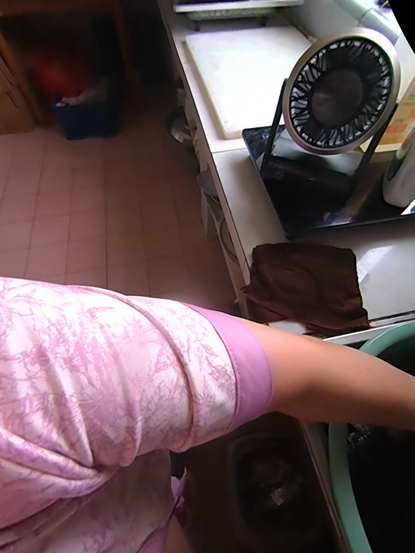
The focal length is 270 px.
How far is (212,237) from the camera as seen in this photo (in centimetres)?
141.6

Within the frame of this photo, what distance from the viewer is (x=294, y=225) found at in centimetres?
46.4

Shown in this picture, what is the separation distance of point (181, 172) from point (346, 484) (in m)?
1.578

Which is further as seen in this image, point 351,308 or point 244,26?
point 244,26

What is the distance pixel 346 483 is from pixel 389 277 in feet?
1.023

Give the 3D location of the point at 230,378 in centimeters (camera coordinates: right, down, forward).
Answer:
(1.6, 7.0, 18.5)

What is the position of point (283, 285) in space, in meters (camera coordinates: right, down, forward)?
(0.118, 0.014, 0.418)

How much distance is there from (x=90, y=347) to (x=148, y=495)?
18.9 cm

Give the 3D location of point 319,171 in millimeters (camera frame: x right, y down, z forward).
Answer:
(196, -184, 472)

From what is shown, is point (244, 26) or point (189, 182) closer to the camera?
point (244, 26)

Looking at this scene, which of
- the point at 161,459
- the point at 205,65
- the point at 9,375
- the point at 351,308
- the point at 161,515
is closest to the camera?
the point at 9,375

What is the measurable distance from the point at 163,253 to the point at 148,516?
137.3cm

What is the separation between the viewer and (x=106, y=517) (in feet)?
0.660

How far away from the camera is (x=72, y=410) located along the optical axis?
0.121m

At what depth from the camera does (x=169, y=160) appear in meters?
1.664

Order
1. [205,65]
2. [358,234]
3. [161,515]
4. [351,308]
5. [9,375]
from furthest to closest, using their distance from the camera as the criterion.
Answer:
[205,65], [358,234], [351,308], [161,515], [9,375]

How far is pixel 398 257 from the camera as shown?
467 mm

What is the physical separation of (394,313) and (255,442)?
1.896 ft

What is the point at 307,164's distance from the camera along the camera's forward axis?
47.9 cm

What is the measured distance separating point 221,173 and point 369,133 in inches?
11.40

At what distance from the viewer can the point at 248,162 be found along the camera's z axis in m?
0.599

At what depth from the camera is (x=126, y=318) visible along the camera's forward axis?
158 mm

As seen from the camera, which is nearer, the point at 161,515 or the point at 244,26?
the point at 161,515
